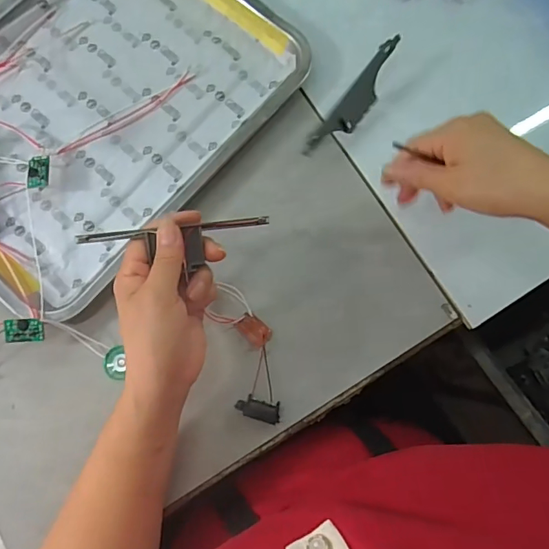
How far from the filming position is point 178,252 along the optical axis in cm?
32.9

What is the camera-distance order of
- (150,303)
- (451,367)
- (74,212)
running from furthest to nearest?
(451,367), (74,212), (150,303)

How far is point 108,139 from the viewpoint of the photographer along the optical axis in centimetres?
42.6

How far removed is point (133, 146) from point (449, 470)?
359 millimetres

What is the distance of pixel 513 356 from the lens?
0.69m

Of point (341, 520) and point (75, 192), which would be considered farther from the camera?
point (75, 192)

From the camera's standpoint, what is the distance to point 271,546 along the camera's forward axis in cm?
27.1

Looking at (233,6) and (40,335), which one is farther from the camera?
(233,6)

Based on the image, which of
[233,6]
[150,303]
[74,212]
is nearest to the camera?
[150,303]

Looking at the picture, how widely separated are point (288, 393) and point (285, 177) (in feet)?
0.61

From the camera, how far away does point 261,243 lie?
0.41 meters

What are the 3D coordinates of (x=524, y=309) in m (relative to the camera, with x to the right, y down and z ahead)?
(0.362, 0.050, 0.689)

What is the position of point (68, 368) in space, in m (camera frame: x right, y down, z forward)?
(-0.168, 0.076, 0.378)

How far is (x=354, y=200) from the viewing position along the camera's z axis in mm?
414

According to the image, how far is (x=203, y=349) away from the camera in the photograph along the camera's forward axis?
0.34 metres

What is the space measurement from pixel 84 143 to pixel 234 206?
0.496 feet

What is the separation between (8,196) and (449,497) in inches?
16.12

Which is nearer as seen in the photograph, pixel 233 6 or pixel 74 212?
pixel 74 212

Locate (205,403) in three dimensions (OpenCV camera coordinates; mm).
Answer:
(-57, 104, 380)

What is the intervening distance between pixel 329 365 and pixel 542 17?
1.272 ft

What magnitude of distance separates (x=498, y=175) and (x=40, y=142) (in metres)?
0.38

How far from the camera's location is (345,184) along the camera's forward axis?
16.29 inches

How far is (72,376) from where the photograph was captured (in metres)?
0.38
